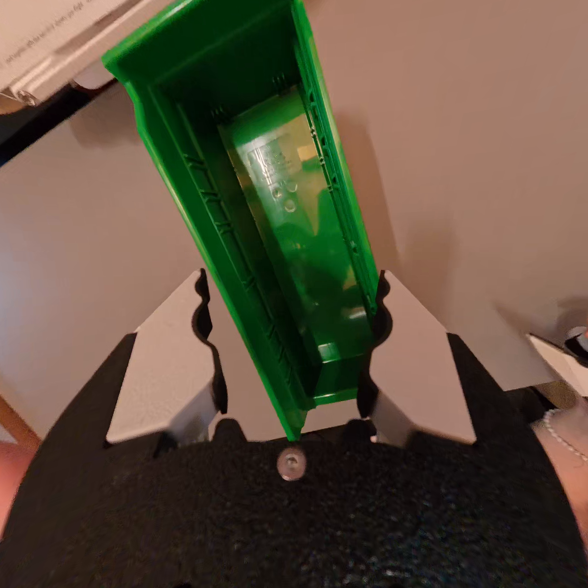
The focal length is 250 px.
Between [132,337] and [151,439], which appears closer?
[151,439]

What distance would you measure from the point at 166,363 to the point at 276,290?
165mm

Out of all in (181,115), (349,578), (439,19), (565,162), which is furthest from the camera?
(565,162)

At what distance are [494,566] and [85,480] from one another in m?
0.075

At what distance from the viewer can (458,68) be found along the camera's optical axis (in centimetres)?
25.2

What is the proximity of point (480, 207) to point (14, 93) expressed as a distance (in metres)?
0.473

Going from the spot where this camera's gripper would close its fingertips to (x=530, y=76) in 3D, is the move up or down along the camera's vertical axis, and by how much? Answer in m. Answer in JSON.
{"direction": "up", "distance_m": 0.203}

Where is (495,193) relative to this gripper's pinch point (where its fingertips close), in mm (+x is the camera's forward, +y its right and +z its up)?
(131, 232, 102)

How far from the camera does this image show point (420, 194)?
29.5 centimetres

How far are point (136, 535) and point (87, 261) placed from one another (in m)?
0.464

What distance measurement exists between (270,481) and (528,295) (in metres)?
0.410

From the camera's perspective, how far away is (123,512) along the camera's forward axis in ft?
0.143

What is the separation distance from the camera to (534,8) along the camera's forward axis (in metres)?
0.230

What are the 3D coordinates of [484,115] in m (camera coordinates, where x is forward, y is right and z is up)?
(0.262, 0.202, 0.189)

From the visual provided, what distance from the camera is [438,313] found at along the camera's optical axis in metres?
0.342

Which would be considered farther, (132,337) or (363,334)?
(363,334)

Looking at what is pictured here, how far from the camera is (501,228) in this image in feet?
0.970

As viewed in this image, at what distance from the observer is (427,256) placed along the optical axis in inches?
12.53

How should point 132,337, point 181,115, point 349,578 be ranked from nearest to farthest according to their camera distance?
1. point 349,578
2. point 132,337
3. point 181,115

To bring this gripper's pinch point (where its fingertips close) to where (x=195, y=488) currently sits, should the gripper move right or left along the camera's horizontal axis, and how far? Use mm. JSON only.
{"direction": "left", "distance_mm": 19}

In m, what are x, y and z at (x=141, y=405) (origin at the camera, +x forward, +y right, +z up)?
(0.064, -0.040, -0.029)

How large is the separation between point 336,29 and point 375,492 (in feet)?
1.227

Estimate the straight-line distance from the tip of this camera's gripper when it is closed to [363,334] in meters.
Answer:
0.138

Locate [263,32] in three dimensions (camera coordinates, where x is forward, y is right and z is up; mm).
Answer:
(142, -17, 151)

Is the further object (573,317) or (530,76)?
(573,317)

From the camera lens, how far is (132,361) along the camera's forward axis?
3.01 inches

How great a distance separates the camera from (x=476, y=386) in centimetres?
7.0
